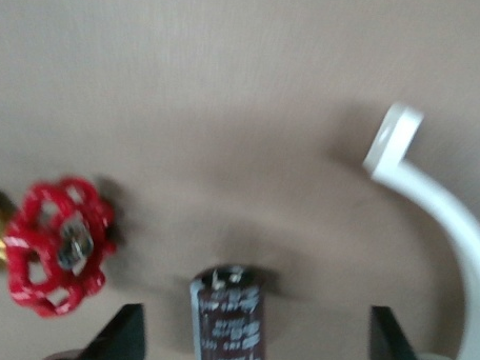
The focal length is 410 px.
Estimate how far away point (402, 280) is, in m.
0.179
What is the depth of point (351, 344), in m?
0.185
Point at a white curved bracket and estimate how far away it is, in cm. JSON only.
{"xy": [462, 245], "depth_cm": 15.7}
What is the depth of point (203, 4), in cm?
16.0
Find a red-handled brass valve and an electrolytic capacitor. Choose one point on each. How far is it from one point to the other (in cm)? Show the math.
Red-handled brass valve: pixel (53, 245), depth: about 13.6 cm
Electrolytic capacitor: pixel (227, 334), depth: about 15.6 cm
Difference in the image plane: about 6.7 cm
Depth difference = 15.6 - 13.6 = 2.0 cm
Straight-line distance = sqrt(difference in the image plane^2 + depth difference^2) = sqrt(6.7^2 + 2.0^2) = 7.0 cm
